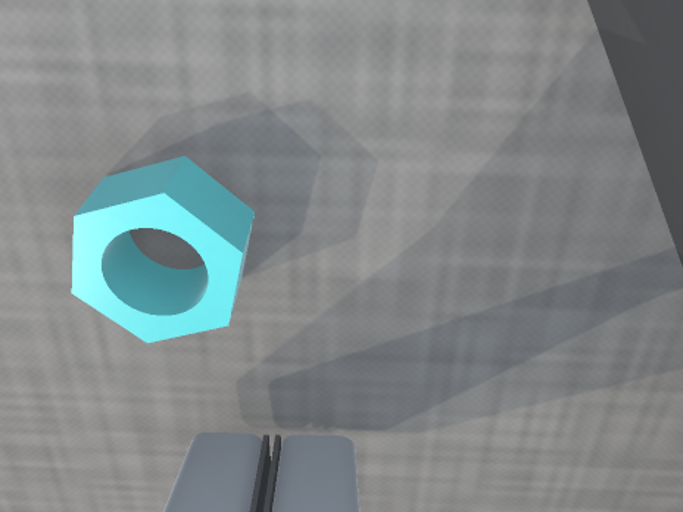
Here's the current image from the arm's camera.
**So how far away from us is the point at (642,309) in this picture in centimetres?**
7.5 cm.

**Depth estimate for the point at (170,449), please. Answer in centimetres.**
I'd estimate 9.1 cm.

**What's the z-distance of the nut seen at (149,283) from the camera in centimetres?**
Around 7.0 cm.

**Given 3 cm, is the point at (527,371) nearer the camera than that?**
Nope.

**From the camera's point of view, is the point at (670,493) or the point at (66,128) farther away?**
The point at (670,493) is the farther one.

